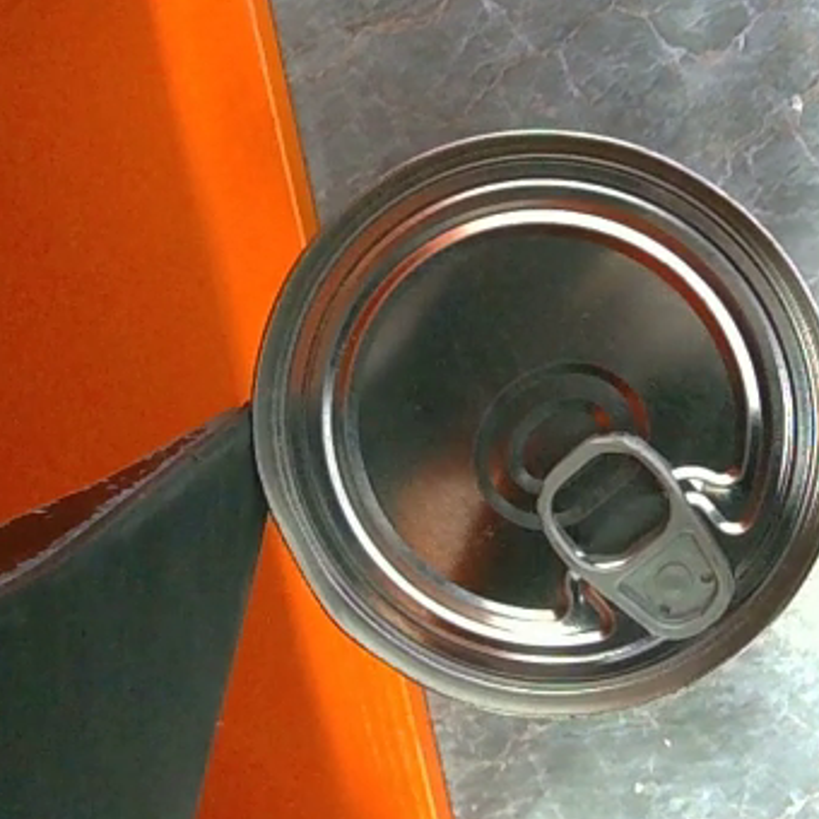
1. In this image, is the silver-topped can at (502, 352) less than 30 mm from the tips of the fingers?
yes
